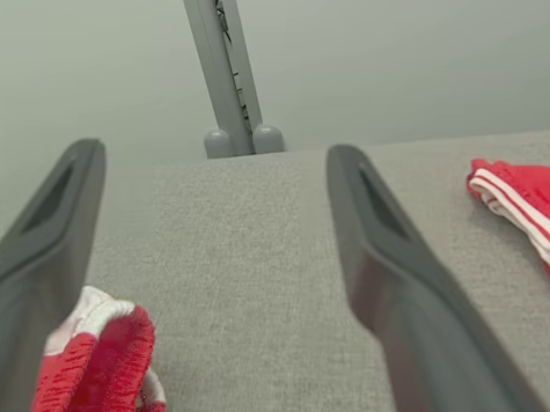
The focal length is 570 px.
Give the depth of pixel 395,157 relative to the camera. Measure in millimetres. Approximately 425 mm.
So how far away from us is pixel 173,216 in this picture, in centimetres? Approximately 40 cm.
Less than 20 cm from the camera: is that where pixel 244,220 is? No.
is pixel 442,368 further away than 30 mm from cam Yes.
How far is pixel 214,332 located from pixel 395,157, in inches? Approximately 8 in.
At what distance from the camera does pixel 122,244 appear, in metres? Approximately 0.37 m.
